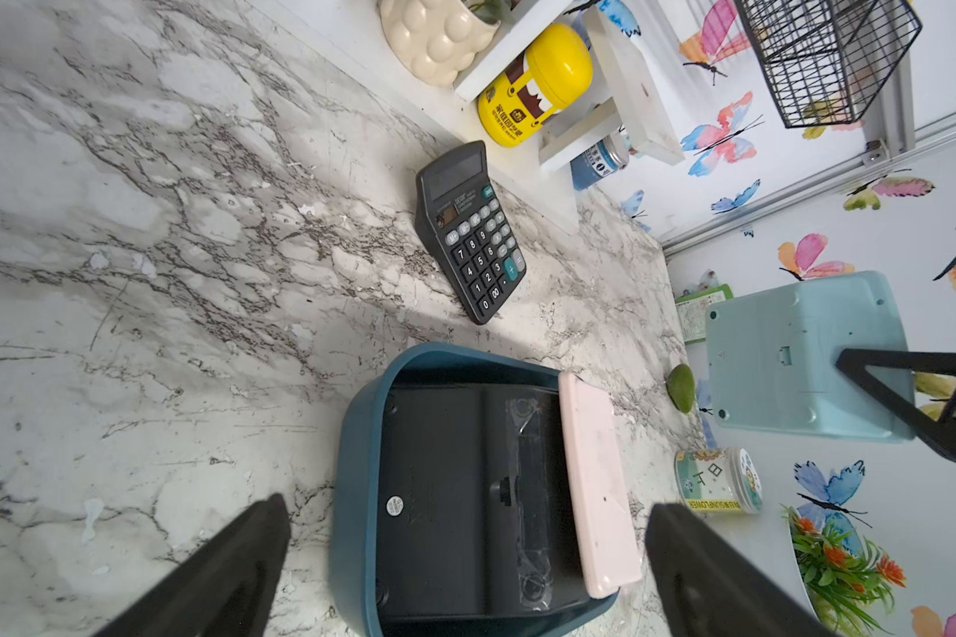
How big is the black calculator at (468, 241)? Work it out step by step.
Actual span ~ 14.2 cm
Edges: (439, 157), (494, 313)
Apparent span = sqrt((494 - 439)**2 + (313 - 157)**2) = 165 px
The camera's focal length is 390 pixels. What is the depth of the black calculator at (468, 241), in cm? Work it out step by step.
Distance = focal length * actual span / apparent span = 390 * 14.2 / 165 = 33.6 cm
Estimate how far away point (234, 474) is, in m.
0.209
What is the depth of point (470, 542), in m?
0.212
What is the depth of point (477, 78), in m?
0.421
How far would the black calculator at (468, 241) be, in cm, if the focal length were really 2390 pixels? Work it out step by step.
Distance = focal length * actual span / apparent span = 2390 * 14.2 / 165 = 205.7 cm
